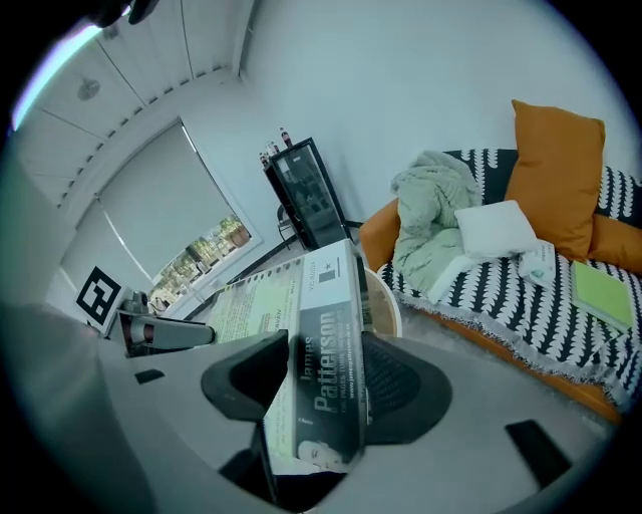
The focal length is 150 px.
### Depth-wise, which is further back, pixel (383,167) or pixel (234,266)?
pixel (234,266)

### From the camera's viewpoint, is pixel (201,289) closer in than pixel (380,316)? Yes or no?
no

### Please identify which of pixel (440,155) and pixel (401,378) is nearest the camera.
pixel (401,378)

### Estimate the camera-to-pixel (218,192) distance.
approximately 183.0 centimetres

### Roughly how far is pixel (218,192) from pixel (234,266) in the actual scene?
approximately 112.8 centimetres

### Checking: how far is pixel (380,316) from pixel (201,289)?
approximately 251.2 centimetres

